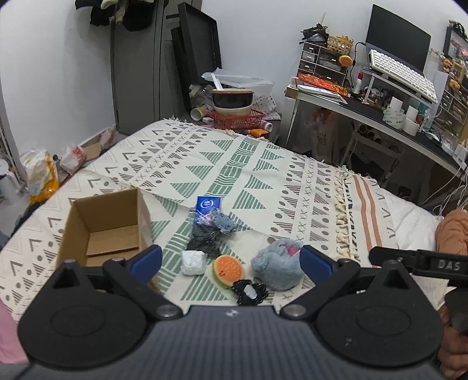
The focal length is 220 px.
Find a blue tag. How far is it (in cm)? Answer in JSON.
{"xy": [207, 204], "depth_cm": 44.9}
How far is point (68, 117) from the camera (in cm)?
113.2
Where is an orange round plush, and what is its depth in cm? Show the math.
Location: (228, 270)
Opposite edges: (218, 256), (236, 281)
Span in the image = √((236 - 218)² + (281 - 256)²) = 31 px
Actual span ≈ 5.3 cm
Distance = focal length · actual span / span in the image = 220 · 5.3 / 31 = 37.6 cm
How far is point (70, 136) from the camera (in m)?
1.212
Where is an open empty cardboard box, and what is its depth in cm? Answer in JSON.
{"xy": [108, 225], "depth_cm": 41.8}
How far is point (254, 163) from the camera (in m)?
0.645
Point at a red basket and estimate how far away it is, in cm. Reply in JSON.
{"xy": [237, 120], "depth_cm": 78.7}
